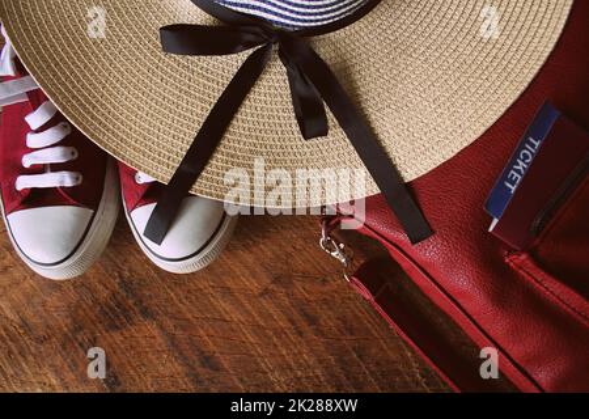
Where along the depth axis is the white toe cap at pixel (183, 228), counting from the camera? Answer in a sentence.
The depth is 84.0 centimeters.
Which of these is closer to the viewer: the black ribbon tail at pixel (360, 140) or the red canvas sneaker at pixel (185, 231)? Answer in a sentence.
The black ribbon tail is closest.
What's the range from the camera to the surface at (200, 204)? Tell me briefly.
Somewhere near 84.6 centimeters.
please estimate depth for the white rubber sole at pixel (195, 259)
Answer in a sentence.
I'd estimate 85.9 centimeters.
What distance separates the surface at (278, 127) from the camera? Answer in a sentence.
It's roughly 73.3 centimeters from the lens.
